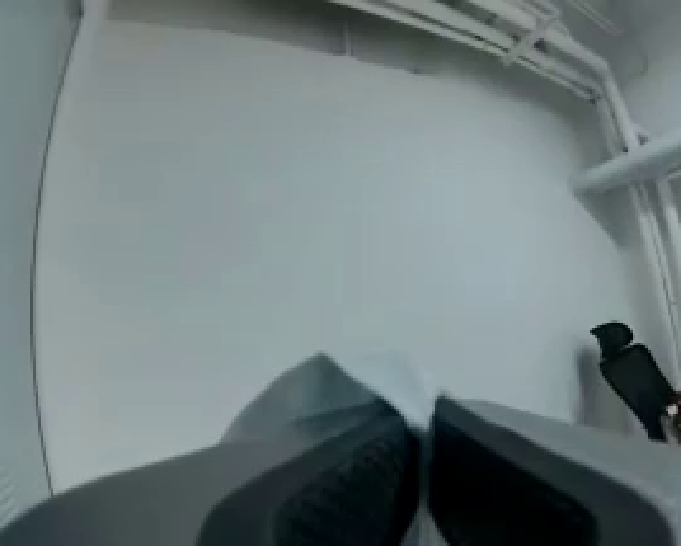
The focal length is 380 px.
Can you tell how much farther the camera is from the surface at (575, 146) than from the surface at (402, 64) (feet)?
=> 1.8 feet
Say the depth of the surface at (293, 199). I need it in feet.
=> 4.9 feet
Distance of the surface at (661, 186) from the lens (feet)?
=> 6.4 feet
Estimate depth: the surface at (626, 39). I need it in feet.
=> 6.5 feet
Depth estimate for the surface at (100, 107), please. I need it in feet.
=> 4.0 feet
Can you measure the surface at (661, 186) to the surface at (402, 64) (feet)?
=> 6.3 feet
